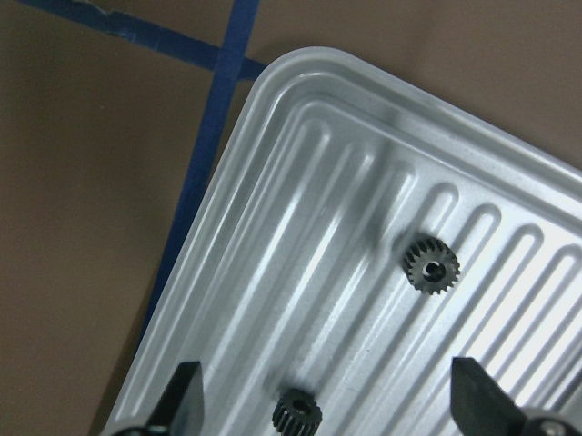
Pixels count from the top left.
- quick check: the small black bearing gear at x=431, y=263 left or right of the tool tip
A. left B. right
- B
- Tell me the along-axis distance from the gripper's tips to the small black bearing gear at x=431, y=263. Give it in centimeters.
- 2.0 centimeters.
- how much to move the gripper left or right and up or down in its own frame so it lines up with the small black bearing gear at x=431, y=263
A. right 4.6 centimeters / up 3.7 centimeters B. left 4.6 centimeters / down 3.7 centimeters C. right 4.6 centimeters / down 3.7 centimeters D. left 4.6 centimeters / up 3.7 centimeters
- A
